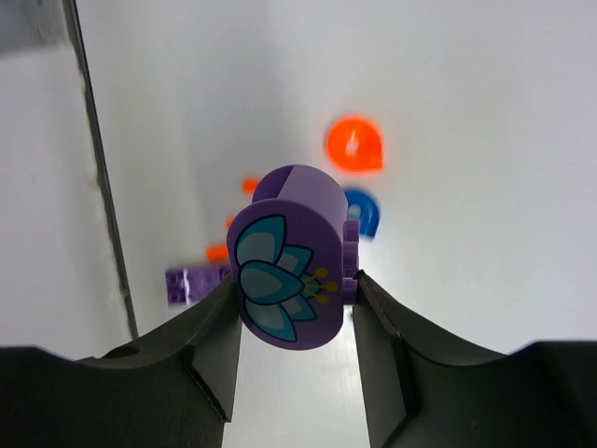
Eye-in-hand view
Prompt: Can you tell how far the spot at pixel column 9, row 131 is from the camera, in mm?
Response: About 321 mm

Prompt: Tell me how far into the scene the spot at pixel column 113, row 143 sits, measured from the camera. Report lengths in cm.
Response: About 32.8 cm

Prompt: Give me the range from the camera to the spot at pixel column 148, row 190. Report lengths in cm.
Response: About 33.0 cm

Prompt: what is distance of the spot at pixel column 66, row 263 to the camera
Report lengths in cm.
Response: About 32.7 cm

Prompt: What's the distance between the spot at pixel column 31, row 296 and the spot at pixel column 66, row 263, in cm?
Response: About 4.4 cm

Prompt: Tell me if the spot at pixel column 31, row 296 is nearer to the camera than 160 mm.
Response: No

